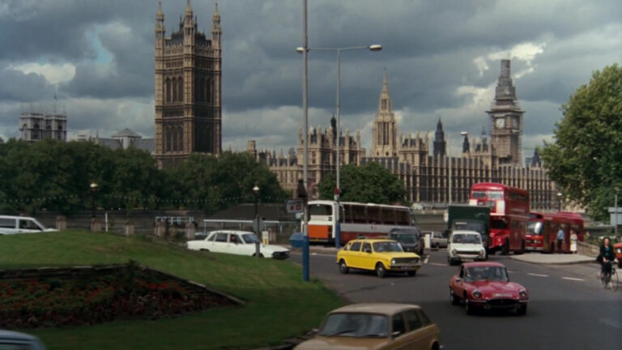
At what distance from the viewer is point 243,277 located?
89.7 feet

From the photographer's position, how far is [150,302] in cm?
2038

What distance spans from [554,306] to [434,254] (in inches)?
1207

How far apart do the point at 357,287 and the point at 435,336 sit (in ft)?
48.2

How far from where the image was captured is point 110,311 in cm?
1944

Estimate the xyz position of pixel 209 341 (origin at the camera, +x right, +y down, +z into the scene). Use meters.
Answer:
(-1.84, 3.02, 16.88)

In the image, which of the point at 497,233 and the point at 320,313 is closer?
the point at 320,313

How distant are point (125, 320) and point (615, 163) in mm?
65015

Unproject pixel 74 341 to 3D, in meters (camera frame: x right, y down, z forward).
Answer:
(-4.15, 2.93, 16.36)

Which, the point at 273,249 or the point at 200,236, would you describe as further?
the point at 200,236

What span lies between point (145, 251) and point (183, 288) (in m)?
7.76

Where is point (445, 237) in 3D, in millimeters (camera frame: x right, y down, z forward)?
(10157, 4728, 70062)

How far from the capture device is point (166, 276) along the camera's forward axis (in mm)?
22266

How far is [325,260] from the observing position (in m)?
44.0

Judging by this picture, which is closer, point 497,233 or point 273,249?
point 273,249

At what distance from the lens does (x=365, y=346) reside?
44.5 ft

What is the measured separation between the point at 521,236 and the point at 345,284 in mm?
29450

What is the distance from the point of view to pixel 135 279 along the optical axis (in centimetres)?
2130

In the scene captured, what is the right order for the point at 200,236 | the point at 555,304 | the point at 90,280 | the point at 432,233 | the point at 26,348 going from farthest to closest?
the point at 432,233
the point at 200,236
the point at 555,304
the point at 90,280
the point at 26,348

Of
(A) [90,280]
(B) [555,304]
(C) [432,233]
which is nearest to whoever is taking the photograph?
(A) [90,280]

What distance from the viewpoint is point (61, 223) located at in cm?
7431

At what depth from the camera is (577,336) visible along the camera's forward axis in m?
19.4

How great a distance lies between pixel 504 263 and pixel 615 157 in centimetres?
3616
